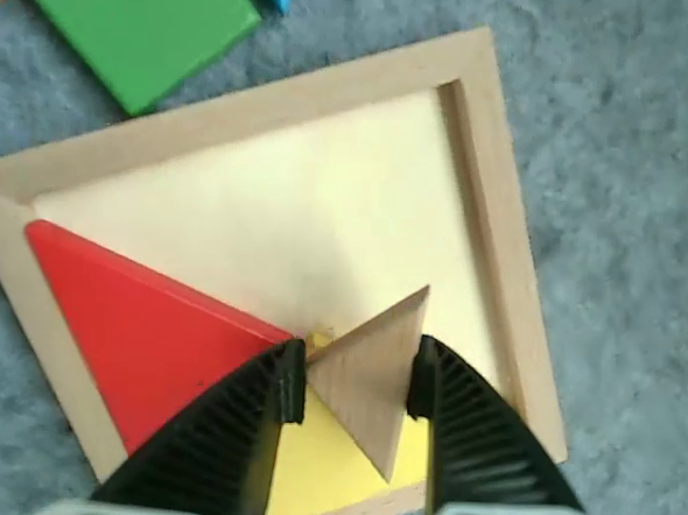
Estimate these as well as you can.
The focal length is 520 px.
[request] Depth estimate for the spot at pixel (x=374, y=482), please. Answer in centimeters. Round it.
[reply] About 14 cm from the camera.
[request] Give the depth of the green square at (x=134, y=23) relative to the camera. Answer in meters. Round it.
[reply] 0.11 m.
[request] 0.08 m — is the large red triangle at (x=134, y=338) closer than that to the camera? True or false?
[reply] False.
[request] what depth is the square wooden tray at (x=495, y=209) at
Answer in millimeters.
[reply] Maybe 129 mm.
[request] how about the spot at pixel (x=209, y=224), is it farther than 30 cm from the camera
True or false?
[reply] False.
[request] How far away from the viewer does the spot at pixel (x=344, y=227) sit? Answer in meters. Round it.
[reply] 0.13 m.
